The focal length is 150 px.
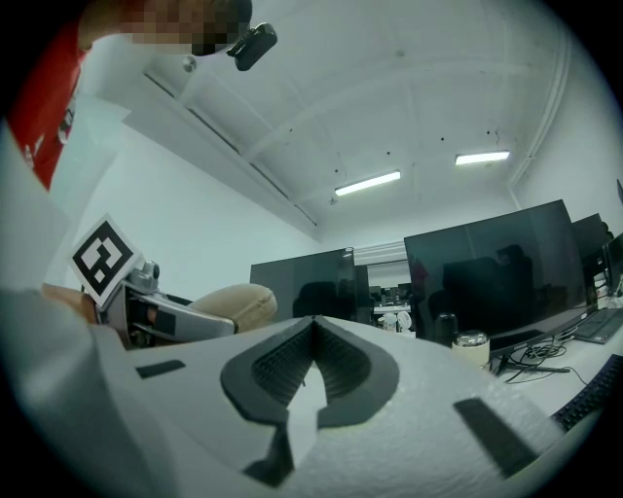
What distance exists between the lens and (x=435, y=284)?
1.053 ft

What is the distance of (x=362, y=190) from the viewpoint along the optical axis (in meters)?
3.146

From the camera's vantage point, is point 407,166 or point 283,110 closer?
point 283,110

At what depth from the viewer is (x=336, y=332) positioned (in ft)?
0.274

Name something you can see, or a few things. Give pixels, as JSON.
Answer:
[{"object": "ceiling", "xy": [409, 96]}]

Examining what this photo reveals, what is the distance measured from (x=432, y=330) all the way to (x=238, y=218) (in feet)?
8.553

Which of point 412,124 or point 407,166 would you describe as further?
point 407,166

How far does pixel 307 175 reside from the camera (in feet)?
9.818

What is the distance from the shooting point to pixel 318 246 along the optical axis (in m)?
4.357

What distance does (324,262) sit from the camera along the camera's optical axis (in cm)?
53.7

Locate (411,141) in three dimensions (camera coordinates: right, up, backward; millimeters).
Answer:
(1693, 1802, -1921)

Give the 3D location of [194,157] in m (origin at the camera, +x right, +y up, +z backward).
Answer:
(-1.832, 1.386, -1.702)

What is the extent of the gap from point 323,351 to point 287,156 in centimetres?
308.0

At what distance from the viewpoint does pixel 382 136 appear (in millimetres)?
1980

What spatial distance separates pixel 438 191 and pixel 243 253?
167.62 inches

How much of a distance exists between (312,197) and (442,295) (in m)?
3.417

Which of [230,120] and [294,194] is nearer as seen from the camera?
[230,120]

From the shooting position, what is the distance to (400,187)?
287.7 centimetres
